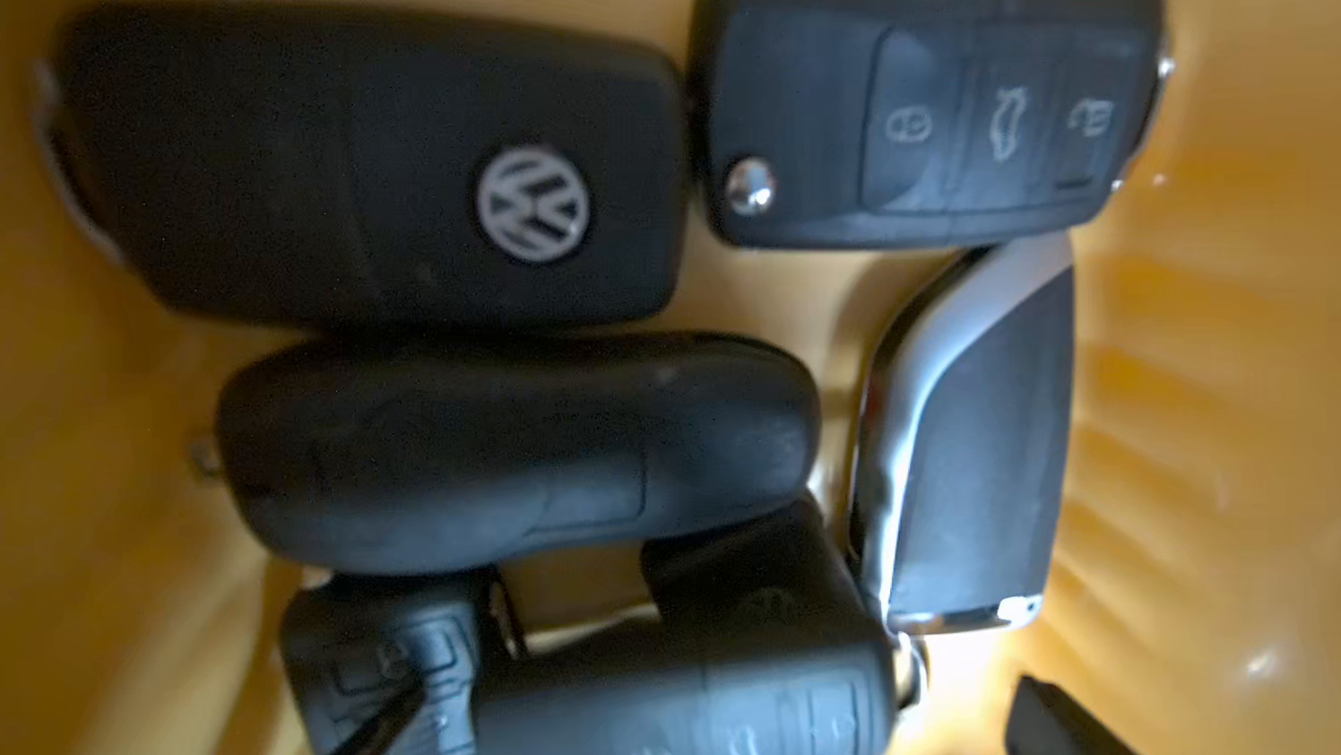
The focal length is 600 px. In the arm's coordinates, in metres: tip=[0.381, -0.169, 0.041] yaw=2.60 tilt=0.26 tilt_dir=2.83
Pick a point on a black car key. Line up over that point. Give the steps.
Black car key: pixel (375, 637)
Where the gripper would land: (716, 713)
Offset right in the image ≈ -0.049 m
Offset up in the image ≈ 0.015 m
Image right, in the arm's axes = (cos(yaw), sin(yaw)) = (cos(2.60), sin(2.60)) = (-0.857, 0.516)
Image up, in the arm's axes = (-sin(yaw), cos(yaw)) = (-0.516, -0.857)
Move = offset right × image right + offset up × image up = -0.049 × (-0.857, 0.516) + 0.015 × (-0.516, -0.857) = (0.034, -0.038) m
New position = tip + move = (0.381, -0.169) + (0.034, -0.038) = (0.415, -0.207) m
Distance to move = √(0.034² + (-0.038)²) = 0.051 m
Already lined up (within 0.02 m)? 0.051 ≥ 0.02, so no
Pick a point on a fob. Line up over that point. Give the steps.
Fob: pixel (924, 94)
Where the gripper would land: (716, 713)
Offset right in the image ≈ 0.028 m
Offset up in the image ≈ 0.084 m
Image right, in the arm's axes = (cos(yaw), sin(yaw)) = (cos(2.60), sin(2.60)) = (-0.857, 0.516)
Image up, in the arm's axes = (-sin(yaw), cos(yaw)) = (-0.516, -0.857)
Move = offset right × image right + offset up × image up = 0.028 × (-0.857, 0.516) + 0.084 × (-0.516, -0.857) = (-0.067, -0.058) m
New position = tip + move = (0.381, -0.169) + (-0.067, -0.058) = (0.314, -0.227) m
Distance to move = √((-0.067)² + (-0.058)²) = 0.089 m
Already lined up (within 0.02 m)? 0.089 ≥ 0.02, so no
